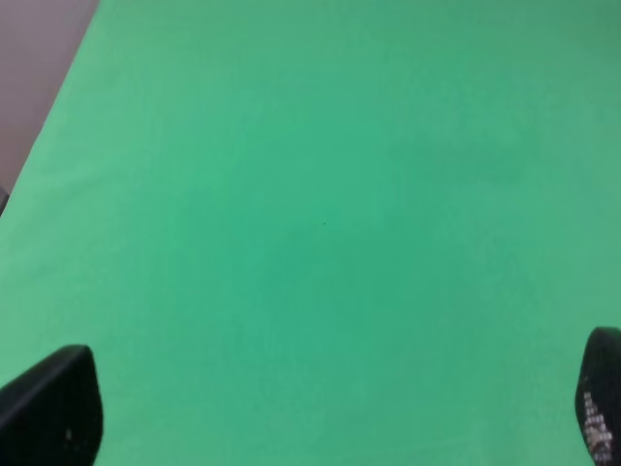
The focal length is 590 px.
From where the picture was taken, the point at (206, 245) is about 17.3 inches away.
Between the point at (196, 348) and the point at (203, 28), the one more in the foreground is the point at (196, 348).
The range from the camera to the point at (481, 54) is 22.1 inches.
